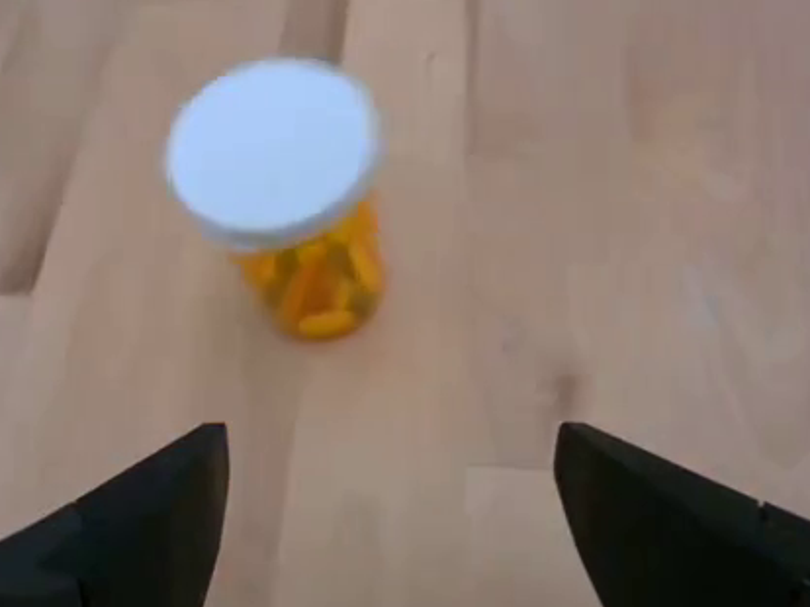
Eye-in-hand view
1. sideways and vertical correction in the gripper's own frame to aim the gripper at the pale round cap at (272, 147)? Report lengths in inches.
0.9 inches to the left, then 1.8 inches up
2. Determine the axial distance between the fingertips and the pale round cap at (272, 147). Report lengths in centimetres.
about 4.3 centimetres
